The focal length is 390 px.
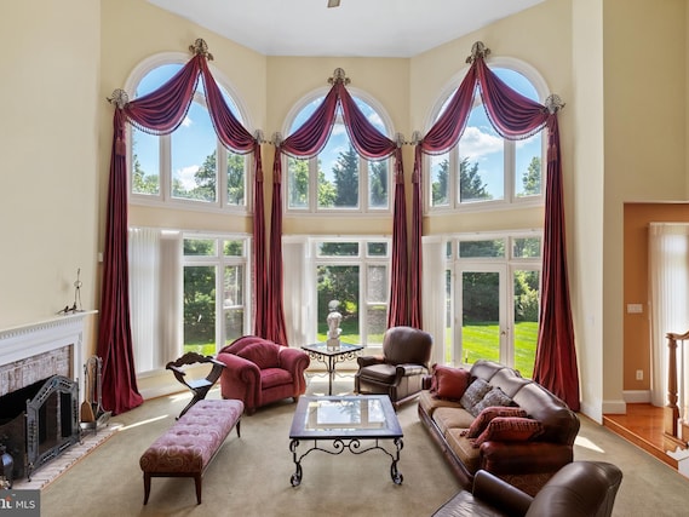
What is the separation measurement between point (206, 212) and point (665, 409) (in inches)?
268

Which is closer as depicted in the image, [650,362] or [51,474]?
[51,474]

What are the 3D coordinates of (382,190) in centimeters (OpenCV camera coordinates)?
(66, -120, 690)

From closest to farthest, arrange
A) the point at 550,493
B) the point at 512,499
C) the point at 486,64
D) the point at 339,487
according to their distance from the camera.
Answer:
the point at 550,493 < the point at 512,499 < the point at 339,487 < the point at 486,64

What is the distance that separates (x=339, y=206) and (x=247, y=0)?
332 centimetres

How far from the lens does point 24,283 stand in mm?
3820

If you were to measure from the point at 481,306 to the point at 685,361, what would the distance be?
2.52m

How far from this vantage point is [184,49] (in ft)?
19.1

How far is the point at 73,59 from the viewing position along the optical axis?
4476 millimetres

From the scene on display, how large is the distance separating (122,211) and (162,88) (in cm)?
182

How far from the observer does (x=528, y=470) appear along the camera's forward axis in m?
3.02

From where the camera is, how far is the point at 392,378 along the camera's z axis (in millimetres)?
5262

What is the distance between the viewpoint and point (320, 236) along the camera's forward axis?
6800 mm

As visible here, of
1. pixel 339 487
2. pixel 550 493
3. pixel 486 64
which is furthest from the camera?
pixel 486 64

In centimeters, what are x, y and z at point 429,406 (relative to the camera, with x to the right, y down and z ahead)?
(95, 166, 438)

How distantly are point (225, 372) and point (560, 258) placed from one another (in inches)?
183

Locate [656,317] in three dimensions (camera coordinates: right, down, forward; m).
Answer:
(3.98, 0.76, 4.98)

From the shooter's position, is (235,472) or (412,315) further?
(412,315)

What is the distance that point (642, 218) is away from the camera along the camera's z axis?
5.10 metres

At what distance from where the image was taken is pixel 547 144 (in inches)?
212

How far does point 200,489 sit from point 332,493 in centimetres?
107

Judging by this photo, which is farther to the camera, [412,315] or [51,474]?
[412,315]

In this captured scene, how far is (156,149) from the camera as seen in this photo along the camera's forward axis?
573 cm
